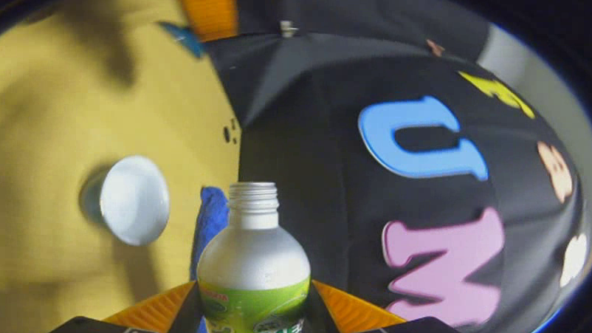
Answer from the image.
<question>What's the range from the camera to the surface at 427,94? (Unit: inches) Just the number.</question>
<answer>18.6</answer>
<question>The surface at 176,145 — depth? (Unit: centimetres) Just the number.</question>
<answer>26.9</answer>
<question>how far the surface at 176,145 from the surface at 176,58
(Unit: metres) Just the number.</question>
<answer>0.167</answer>
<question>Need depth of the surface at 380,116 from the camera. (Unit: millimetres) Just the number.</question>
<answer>485</answer>
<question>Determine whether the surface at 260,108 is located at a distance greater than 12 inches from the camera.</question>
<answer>yes</answer>
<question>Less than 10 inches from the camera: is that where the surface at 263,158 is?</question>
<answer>no</answer>
